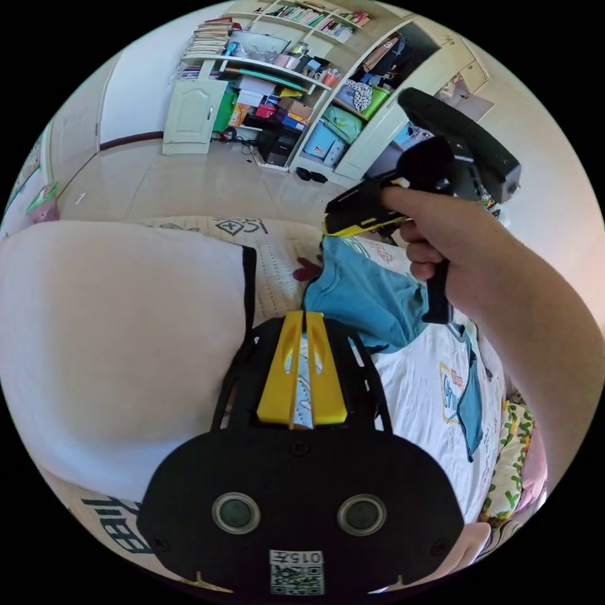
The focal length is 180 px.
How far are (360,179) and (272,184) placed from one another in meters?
1.19

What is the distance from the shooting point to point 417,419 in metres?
0.19

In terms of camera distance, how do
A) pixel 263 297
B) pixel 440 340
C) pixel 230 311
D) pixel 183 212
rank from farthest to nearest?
pixel 183 212, pixel 440 340, pixel 263 297, pixel 230 311

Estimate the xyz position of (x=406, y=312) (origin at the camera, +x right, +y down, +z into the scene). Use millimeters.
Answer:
(184, 7, 286)

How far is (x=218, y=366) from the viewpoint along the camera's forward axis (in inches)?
2.92

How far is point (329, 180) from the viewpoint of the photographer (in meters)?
1.65

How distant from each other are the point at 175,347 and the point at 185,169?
1.50 m

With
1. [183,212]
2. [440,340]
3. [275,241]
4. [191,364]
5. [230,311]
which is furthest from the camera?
[183,212]

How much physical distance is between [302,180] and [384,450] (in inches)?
72.69

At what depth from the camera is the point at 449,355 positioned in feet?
1.03

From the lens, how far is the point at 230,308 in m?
0.09

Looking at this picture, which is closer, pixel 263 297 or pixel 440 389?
pixel 263 297

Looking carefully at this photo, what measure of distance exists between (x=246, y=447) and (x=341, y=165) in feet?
7.01

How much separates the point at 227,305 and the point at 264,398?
0.05 m

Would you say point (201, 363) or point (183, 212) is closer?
point (201, 363)

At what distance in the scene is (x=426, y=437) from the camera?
0.18 m

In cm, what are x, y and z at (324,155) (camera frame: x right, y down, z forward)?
(21.2, -160.8, 145.1)

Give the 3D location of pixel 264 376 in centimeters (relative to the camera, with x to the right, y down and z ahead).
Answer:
(-1.8, 3.1, 7.5)

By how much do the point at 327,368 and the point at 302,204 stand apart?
137.1cm

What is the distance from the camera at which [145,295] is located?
0.208ft

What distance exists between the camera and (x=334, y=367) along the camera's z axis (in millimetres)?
80

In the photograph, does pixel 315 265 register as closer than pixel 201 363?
No

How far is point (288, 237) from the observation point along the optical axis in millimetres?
231
